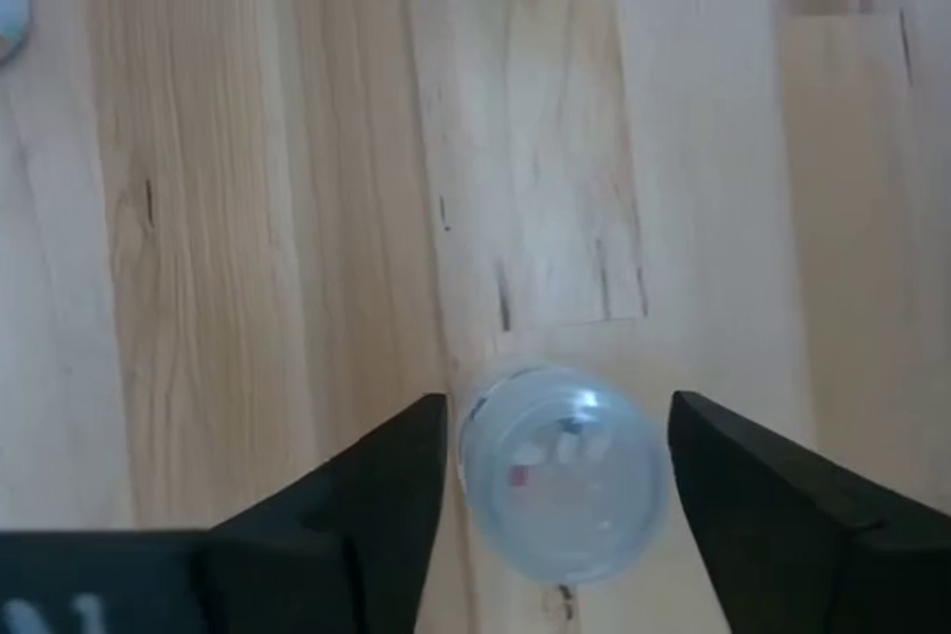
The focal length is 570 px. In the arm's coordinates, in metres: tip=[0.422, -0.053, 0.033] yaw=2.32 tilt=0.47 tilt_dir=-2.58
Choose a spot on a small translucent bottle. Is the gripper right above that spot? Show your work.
Small translucent bottle: pixel (566, 471)
Where the gripper would land: (561, 417)
Offset right in the image ≈ -0.003 m
Offset up in the image ≈ -0.006 m
Image right, in the arm's axes = (cos(yaw), sin(yaw)) = (cos(2.32), sin(2.32)) = (-0.681, 0.732)
Image up, in the arm's axes = (-sin(yaw), cos(yaw)) = (-0.732, -0.681)
Move = offset right × image right + offset up × image up = -0.003 × (-0.681, 0.732) + (-0.006) × (-0.732, -0.681) = (0.006, 0.002) m
Goal = tip + move = (0.422, -0.053) + (0.006, 0.002) = (0.428, -0.051) m
Distance to move = √(0.006² + 0.002²) = 0.006 m
Lined up (within 0.02 m)? 0.006 < 0.02, so yes
